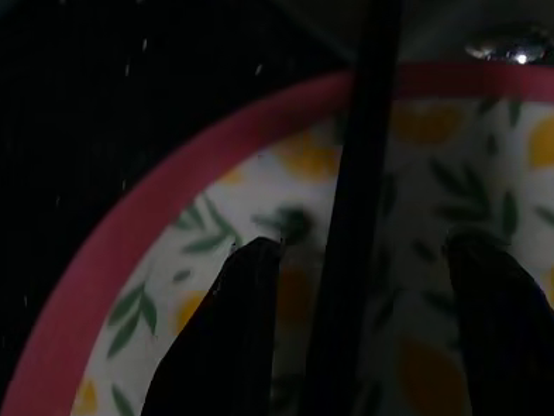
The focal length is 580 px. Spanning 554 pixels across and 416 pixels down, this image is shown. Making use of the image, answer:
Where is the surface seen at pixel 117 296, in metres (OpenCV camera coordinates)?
(-0.043, 0.024, 0.159)

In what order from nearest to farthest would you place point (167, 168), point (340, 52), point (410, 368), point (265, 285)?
point (265, 285) → point (410, 368) → point (167, 168) → point (340, 52)

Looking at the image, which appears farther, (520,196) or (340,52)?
(340,52)

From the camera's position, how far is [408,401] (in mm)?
136

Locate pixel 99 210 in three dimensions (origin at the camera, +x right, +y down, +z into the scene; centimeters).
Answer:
(-5.9, 0.1, 19.1)

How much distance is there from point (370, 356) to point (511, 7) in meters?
0.39

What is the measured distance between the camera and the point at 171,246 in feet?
0.53

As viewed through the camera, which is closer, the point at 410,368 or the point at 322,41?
the point at 410,368

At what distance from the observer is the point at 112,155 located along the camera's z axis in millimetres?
199

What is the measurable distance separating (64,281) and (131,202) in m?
0.03

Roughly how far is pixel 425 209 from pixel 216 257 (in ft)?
0.20

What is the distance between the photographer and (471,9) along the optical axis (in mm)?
434

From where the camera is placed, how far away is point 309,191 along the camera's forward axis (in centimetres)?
16.0

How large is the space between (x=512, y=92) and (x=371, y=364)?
8.2cm

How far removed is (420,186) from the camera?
0.507 ft

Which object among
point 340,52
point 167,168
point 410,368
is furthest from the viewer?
point 340,52

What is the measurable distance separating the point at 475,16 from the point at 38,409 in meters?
0.41

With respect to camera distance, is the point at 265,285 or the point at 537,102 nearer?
the point at 265,285

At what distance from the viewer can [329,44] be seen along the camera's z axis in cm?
19.8

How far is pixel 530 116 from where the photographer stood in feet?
0.49

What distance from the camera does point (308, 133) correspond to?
0.535 feet

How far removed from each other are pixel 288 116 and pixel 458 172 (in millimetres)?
51

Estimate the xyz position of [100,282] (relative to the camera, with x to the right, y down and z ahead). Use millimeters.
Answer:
(-48, 20, 160)
